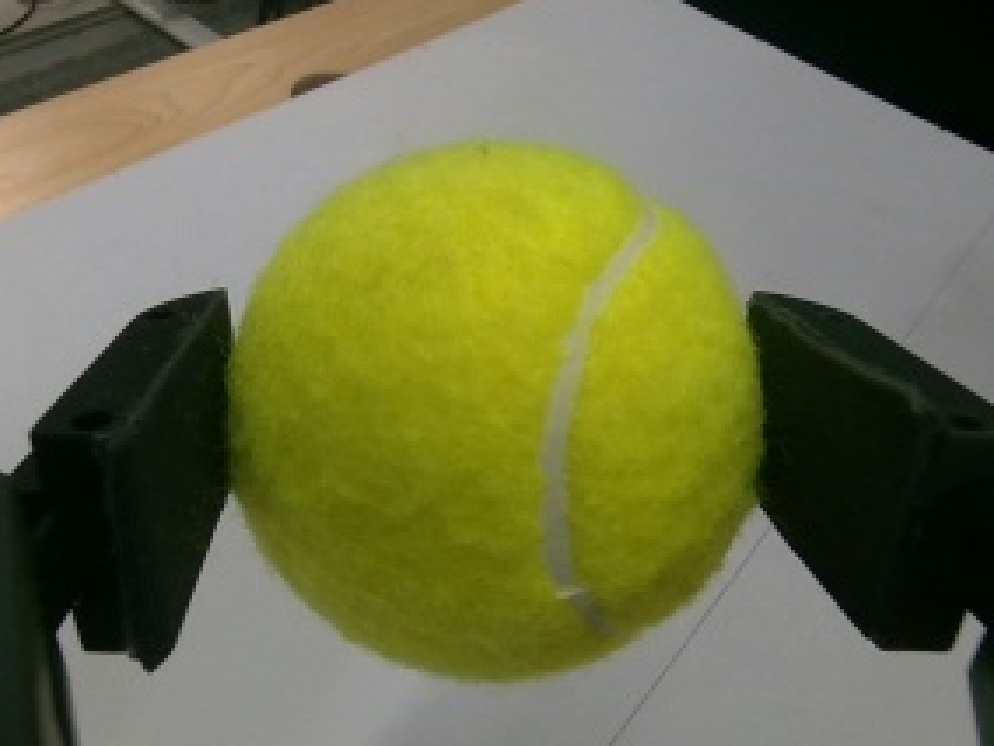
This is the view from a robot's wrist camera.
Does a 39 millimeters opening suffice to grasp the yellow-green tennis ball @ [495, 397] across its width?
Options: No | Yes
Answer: No
